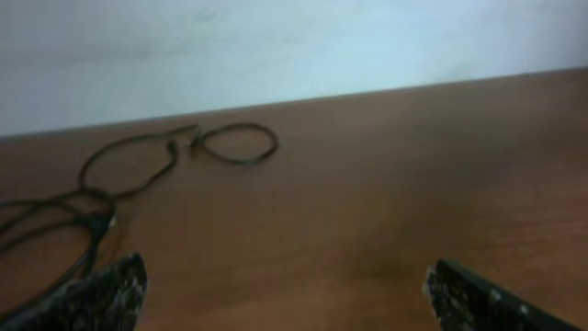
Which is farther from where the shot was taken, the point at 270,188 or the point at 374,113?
the point at 374,113

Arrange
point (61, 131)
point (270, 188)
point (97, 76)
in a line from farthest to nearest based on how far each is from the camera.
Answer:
point (61, 131), point (97, 76), point (270, 188)

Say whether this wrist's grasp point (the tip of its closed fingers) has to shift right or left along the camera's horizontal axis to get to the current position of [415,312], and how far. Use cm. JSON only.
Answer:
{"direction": "right", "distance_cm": 9.7}

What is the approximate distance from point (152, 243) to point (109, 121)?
0.381m

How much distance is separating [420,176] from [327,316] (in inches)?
8.79

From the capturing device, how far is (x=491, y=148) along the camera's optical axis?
42.5 cm

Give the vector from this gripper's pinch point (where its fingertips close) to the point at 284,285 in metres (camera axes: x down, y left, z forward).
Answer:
(0.072, 0.008, 0.168)

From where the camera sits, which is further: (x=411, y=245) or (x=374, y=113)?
(x=374, y=113)

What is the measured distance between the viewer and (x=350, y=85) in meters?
0.612

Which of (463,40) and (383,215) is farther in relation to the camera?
(463,40)

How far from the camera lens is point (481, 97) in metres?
0.579

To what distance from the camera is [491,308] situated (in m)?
0.069

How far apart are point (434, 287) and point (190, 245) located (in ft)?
0.871

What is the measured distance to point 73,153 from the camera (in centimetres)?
49.2

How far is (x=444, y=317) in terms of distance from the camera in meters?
0.089

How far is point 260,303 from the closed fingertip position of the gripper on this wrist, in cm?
17.8

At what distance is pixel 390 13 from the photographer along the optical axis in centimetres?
54.6

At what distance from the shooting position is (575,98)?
21.49 inches

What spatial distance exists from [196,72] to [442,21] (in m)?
0.478

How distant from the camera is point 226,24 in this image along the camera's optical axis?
51.9 centimetres

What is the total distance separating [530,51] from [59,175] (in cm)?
90.6

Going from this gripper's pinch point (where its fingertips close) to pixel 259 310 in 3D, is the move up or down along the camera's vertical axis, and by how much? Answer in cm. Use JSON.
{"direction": "down", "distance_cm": 8.6}

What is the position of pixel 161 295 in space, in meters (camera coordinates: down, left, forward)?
(0.114, 0.118, 0.262)

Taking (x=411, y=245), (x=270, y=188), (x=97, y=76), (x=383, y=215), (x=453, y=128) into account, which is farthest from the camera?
(x=97, y=76)

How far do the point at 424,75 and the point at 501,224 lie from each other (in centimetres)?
40.7

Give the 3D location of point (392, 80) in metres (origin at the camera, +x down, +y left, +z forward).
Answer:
(-0.178, -0.204, 0.619)

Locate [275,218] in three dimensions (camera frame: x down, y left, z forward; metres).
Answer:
(0.059, 0.022, 0.336)
